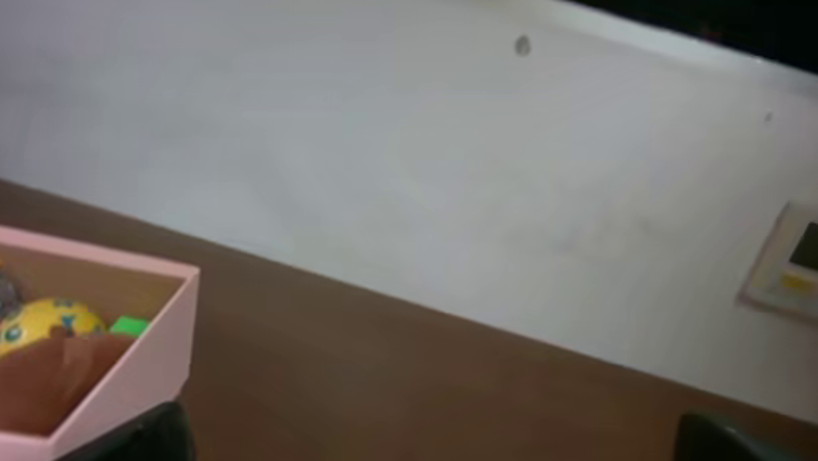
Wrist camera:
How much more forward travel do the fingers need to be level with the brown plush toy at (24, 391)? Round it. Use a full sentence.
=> The along-axis distance from the fingertips to the brown plush toy at (24, 391) works out to 0.15 m.
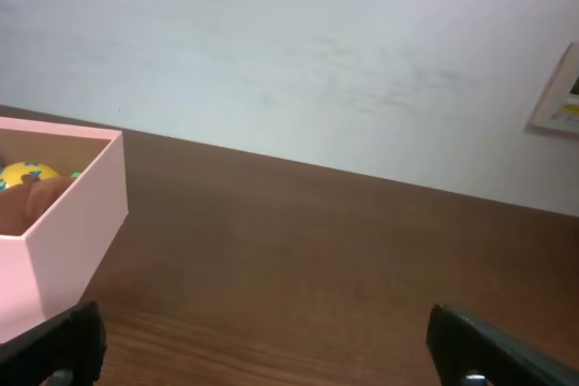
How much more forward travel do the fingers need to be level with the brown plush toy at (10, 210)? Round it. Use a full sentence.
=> The along-axis distance from the fingertips to the brown plush toy at (10, 210) works out to 0.17 m.
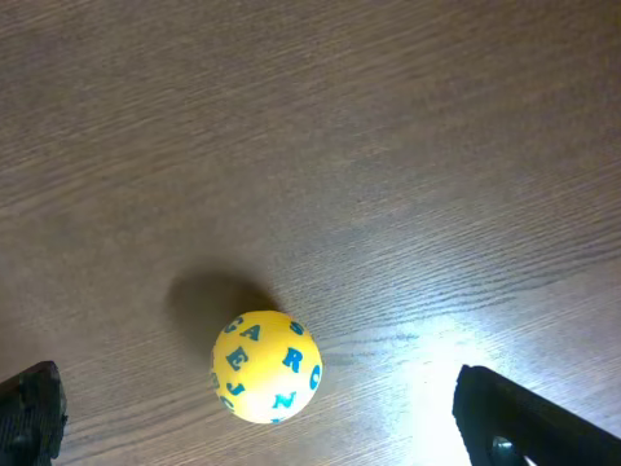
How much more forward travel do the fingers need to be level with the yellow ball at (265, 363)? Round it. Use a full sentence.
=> The along-axis distance from the fingertips to the yellow ball at (265, 363) works out to 0.11 m.
